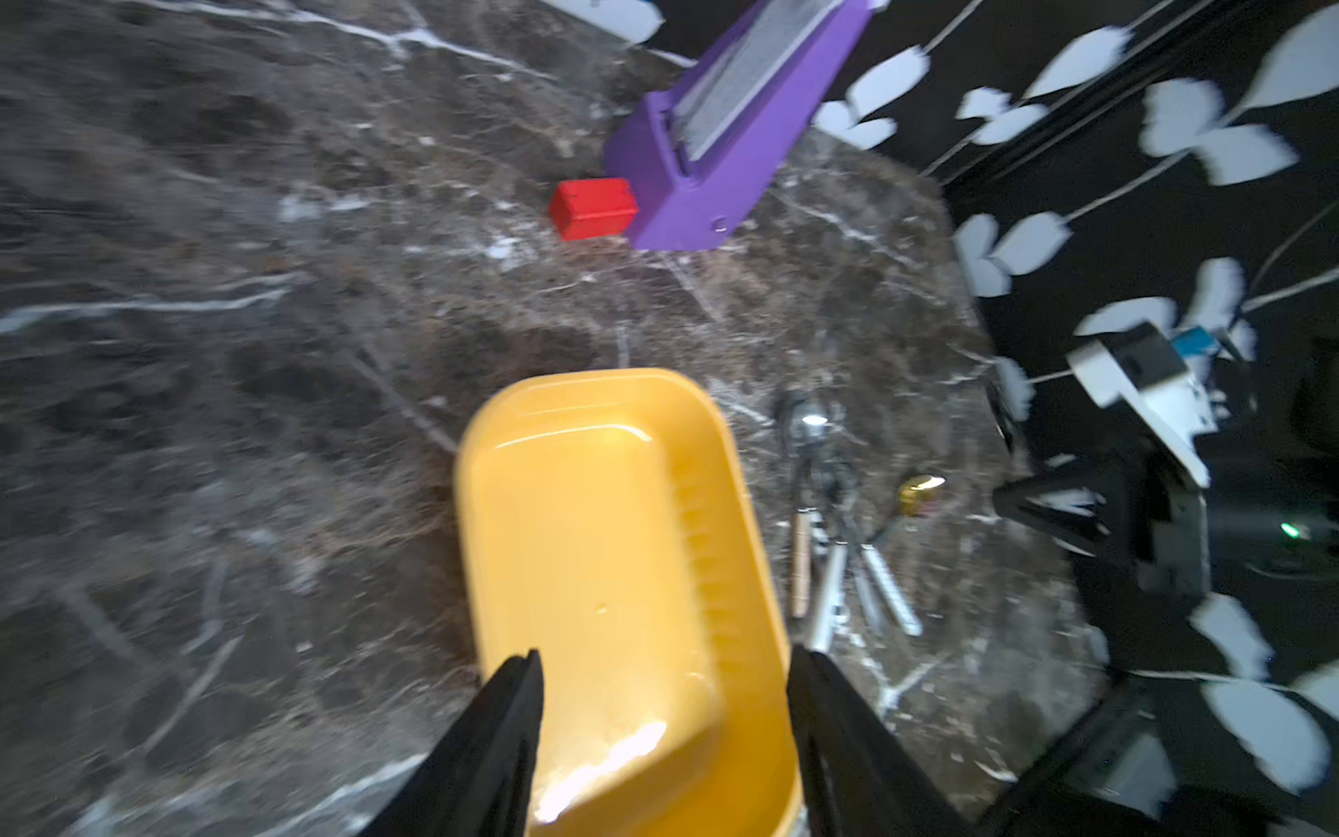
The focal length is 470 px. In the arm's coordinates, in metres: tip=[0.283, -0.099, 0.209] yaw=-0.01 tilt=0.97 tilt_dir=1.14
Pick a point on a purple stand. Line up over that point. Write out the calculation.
Purple stand: pixel (694, 196)
Going straight down, the gripper lands at: (474, 635)
Offset right in the image ≈ 0.107 m
Offset up in the image ≈ 0.280 m
Image right, in the arm's axes = (cos(yaw), sin(yaw)) = (cos(-0.01), sin(-0.01)) = (1.000, -0.010)
Image up, in the arm's axes = (-sin(yaw), cos(yaw)) = (0.010, 1.000)
Move = offset right × image right + offset up × image up = 0.107 × (1.000, -0.010) + 0.280 × (0.010, 1.000) = (0.110, 0.279) m
Goal = tip + move = (0.283, -0.099) + (0.110, 0.279) = (0.393, 0.180) m
Distance to move = √(0.110² + 0.279²) = 0.300 m
Lined up before moving (within 0.02 m)? 0.300 ≥ 0.02, so no
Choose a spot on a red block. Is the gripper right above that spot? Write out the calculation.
Red block: pixel (593, 207)
Going straight down, the gripper lands at: (474, 635)
Offset right in the image ≈ 0.039 m
Offset up in the image ≈ 0.262 m
Image right, in the arm's axes = (cos(yaw), sin(yaw)) = (cos(-0.01), sin(-0.01)) = (1.000, -0.010)
Image up, in the arm's axes = (-sin(yaw), cos(yaw)) = (0.010, 1.000)
Move = offset right × image right + offset up × image up = 0.039 × (1.000, -0.010) + 0.262 × (0.010, 1.000) = (0.042, 0.262) m
Goal = tip + move = (0.283, -0.099) + (0.042, 0.262) = (0.325, 0.163) m
Distance to move = √(0.042² + 0.262²) = 0.265 m
Lined up (within 0.02 m)? 0.265 ≥ 0.02, so no
